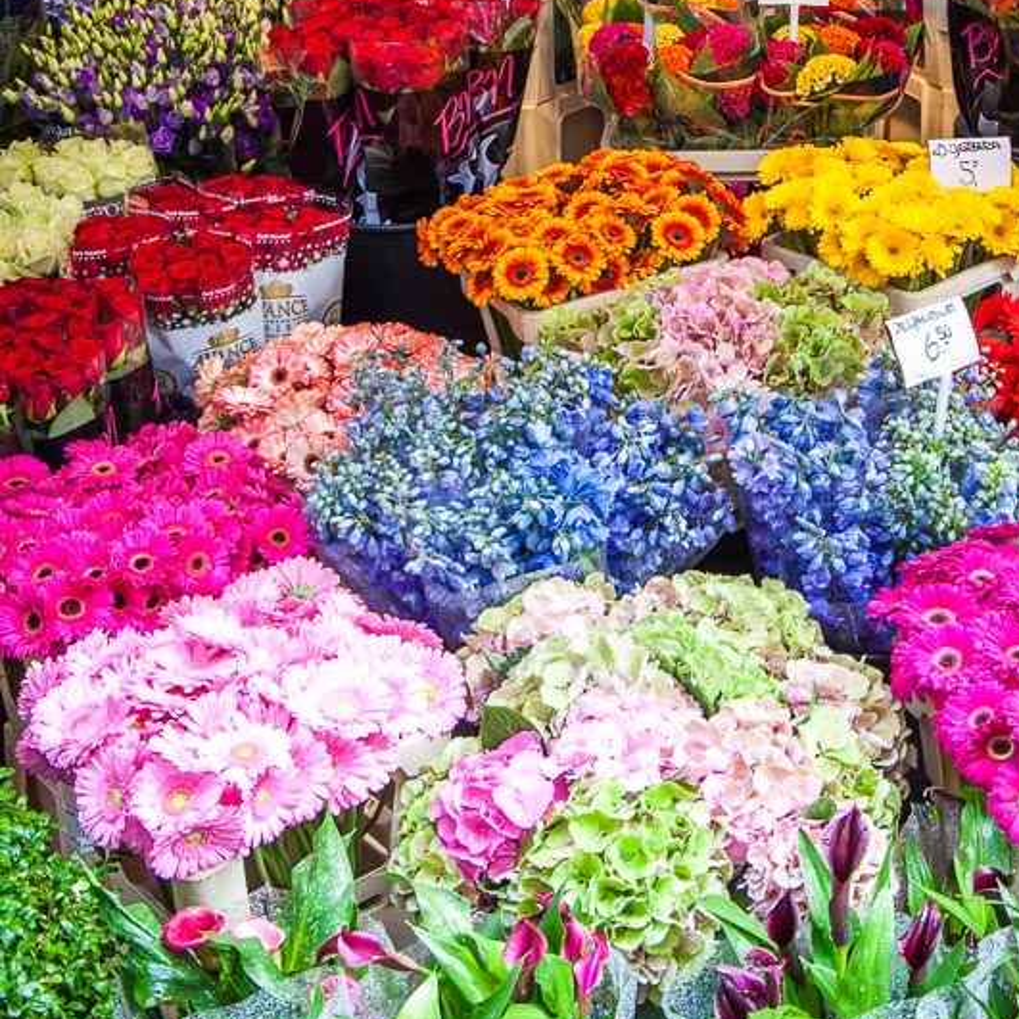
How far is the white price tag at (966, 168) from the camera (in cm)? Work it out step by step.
Opposite edges: (928, 165), (1013, 164)
Physical size ≈ 12.4 cm
Size in pixels = sqrt((1013 - 928)^2 + (165 - 164)^2) = 85 px
Focal length ≈ 2110 px
Depth = focal length * physical size / size in pixels = 2110 * 12.4 / 85 = 307.8 cm
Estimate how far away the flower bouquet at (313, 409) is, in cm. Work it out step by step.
Opposite edges: (199, 426), (473, 362)
Physical size ≈ 38.7 cm
Size in pixels = sqrt((473 - 199)^2 + (426 - 362)^2) = 281 px
Depth = focal length * physical size / size in pixels = 2110 * 38.7 / 281 = 290.6 cm
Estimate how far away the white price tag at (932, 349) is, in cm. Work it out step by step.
Opposite edges: (893, 355), (974, 331)
Physical size ≈ 10.3 cm
Size in pixels = sqrt((974 - 893)^2 + (355 - 331)^2) = 84 px
Depth = focal length * physical size / size in pixels = 2110 * 10.3 / 84 = 258.7 cm
